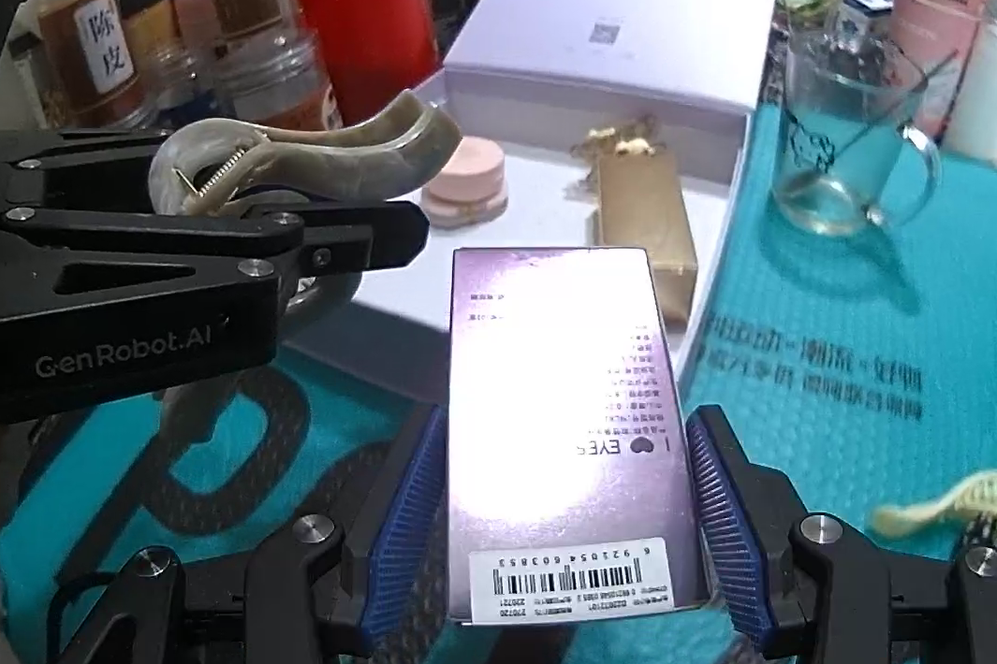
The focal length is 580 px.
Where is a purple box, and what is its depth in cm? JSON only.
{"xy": [571, 497], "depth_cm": 10.3}
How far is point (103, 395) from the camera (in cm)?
6.7
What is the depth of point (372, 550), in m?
0.071
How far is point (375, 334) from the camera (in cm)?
23.2
